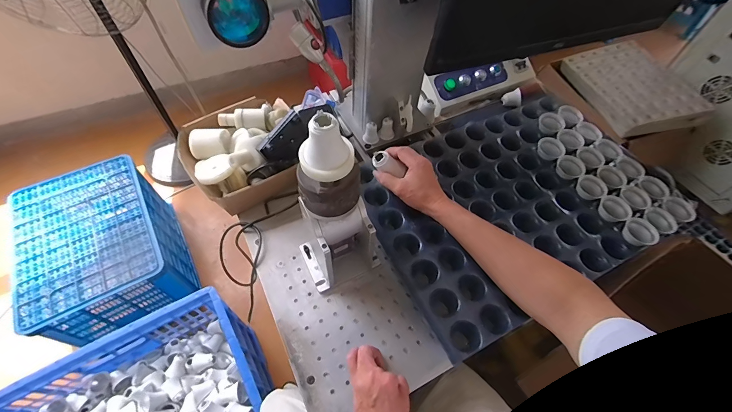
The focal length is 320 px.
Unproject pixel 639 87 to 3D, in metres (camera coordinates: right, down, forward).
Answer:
(1.261, -0.546, 1.500)

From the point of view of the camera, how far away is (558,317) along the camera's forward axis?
42.2 centimetres

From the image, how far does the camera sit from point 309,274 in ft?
1.858

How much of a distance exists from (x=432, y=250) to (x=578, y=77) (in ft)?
5.569

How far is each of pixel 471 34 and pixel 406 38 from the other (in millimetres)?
130

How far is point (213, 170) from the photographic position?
0.598 meters

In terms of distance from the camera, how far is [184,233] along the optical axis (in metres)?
1.604

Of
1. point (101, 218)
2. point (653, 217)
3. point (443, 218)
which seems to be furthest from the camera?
point (101, 218)

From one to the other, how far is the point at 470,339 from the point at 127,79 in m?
2.523

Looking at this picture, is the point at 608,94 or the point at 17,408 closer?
the point at 17,408

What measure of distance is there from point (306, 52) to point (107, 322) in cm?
118.3

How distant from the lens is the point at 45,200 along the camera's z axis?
1.204 m

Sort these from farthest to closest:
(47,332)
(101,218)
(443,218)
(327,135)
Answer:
(101,218) > (47,332) > (443,218) > (327,135)

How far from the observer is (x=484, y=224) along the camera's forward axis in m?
0.511

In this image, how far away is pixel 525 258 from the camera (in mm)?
465

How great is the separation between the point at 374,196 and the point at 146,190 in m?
1.159

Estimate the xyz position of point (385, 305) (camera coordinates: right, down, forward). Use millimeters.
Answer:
(33, 168, 548)

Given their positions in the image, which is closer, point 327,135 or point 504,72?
point 327,135

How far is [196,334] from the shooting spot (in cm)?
108.4

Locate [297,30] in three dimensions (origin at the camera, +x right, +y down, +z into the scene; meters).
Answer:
(-0.103, -0.265, 0.492)

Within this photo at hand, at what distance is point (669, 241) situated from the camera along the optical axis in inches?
30.32

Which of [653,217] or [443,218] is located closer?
[443,218]

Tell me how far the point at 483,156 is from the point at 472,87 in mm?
256
